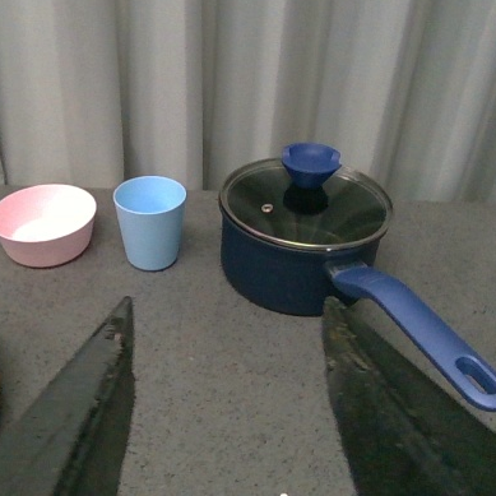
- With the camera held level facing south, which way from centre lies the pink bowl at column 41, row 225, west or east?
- east
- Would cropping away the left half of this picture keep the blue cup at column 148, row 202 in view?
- no
